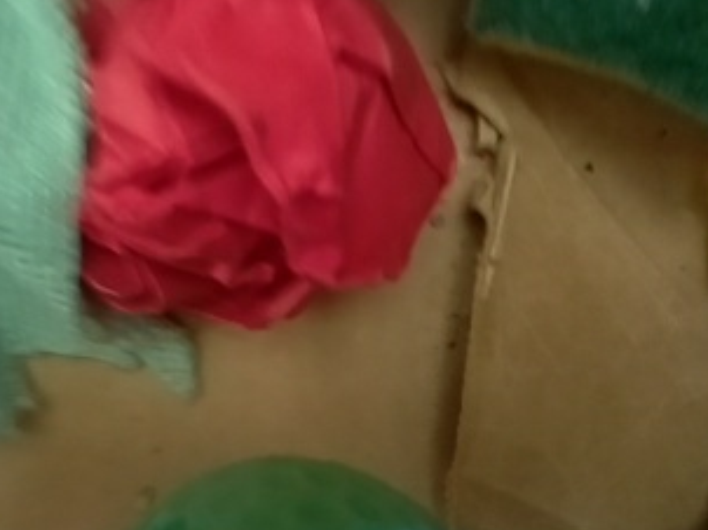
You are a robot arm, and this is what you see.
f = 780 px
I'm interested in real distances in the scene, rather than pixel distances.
1. Find the distance between the spot at pixel [406, 376] and the spot at pixel [66, 343].
around 5.5 cm
2. depth from camera for the spot at pixel [549, 315]
around 12.5 cm
3. Let me check the distance from the spot at pixel [559, 200] to the spot at pixel [577, 167].
around 0.6 cm
4. Say whether the spot at pixel [406, 376] is located less than 20 cm from the camera that shot this. Yes or no?
yes
5. Quick one: the spot at pixel [577, 167] or the spot at pixel [627, 8], which is farther out from the camera?
the spot at pixel [577, 167]
6. Is the spot at pixel [636, 315] at less than 31 cm from the camera? Yes or no?
yes
7. What is the distance between the camera and the spot at pixel [66, 343]?
around 11.5 cm
8. Distance of the spot at pixel [559, 200] from camera < 5 cm? Yes or no?
no
